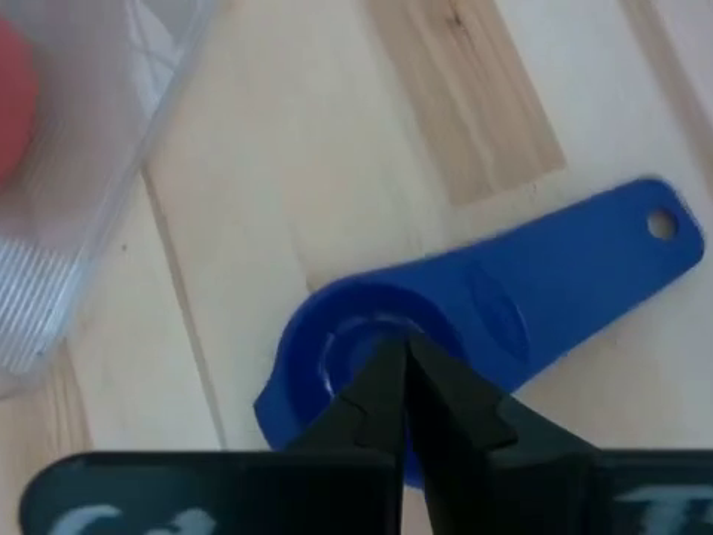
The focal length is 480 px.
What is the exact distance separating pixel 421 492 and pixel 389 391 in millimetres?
83

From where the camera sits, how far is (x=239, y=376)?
0.156 meters

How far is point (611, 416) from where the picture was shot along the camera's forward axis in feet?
0.449

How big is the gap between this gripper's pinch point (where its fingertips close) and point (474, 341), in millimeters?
25

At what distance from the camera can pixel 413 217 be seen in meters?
0.154

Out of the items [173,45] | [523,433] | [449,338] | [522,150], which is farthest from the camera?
[173,45]

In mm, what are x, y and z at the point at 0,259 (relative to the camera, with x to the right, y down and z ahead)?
(-132, -3, 177)

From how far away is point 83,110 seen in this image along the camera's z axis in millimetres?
180

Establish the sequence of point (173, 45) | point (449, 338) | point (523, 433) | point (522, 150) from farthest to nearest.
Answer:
point (173, 45) → point (522, 150) → point (449, 338) → point (523, 433)

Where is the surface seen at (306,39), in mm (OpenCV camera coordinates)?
(-18, -80, 169)

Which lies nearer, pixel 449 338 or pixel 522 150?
pixel 449 338

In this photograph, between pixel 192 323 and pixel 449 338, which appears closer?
pixel 449 338

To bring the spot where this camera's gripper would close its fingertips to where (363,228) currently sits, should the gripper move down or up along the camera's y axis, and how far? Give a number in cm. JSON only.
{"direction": "up", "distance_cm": 3.3}

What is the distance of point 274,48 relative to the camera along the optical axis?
0.559 feet

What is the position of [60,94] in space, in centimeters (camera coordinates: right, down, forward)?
(-11.3, -6.6, 18.3)

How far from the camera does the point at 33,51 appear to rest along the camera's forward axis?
18.7cm

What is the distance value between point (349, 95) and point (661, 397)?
13.4 cm

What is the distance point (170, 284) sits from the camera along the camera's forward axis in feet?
0.540

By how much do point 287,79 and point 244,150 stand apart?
0.096 ft

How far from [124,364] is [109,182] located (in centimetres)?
6.6

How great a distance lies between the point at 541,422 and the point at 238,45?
16.3 cm

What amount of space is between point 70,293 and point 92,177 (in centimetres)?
4.3

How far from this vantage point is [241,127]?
0.168 metres

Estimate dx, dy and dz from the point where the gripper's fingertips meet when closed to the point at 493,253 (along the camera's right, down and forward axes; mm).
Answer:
(27, -24, 21)

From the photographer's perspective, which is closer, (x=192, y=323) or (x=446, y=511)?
(x=446, y=511)

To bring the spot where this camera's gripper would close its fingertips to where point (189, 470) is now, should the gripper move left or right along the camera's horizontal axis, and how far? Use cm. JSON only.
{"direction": "left", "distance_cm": 2.3}

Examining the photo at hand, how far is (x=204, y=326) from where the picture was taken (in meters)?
0.161
